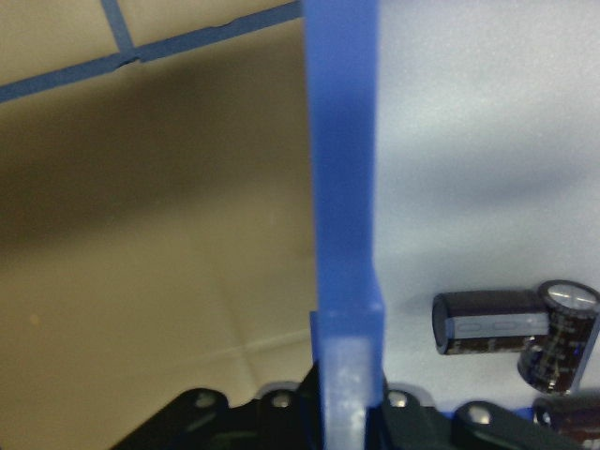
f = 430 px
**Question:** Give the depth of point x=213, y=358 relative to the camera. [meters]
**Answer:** Estimated at 0.364m.

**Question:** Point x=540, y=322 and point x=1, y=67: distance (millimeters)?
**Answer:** Looks like 348mm.

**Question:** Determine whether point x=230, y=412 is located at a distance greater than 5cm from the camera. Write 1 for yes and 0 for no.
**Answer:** 1

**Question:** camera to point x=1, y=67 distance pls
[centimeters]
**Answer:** I'd estimate 27.7cm.

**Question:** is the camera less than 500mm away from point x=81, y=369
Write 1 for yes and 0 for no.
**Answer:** 1

